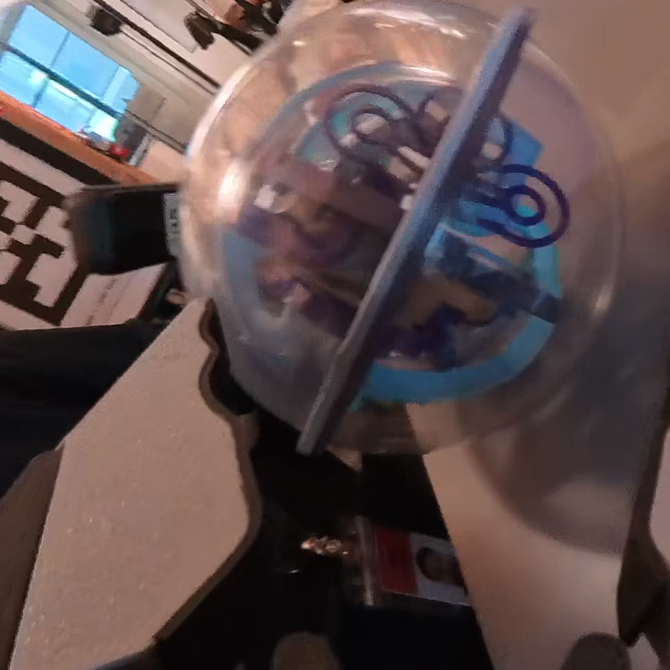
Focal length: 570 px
<question>How far back from the lens is pixel (x=647, y=324)?</question>
<answer>198 millimeters</answer>
<question>What's the depth of pixel (x=120, y=304) in this frame?</question>
<answer>812 millimeters</answer>
<question>Please tell me the depth of pixel (x=358, y=630) as seen from the camera.</question>
<answer>375 millimeters</answer>
<question>Camera-to-pixel (x=318, y=411) range?</question>
<answer>142 millimeters</answer>
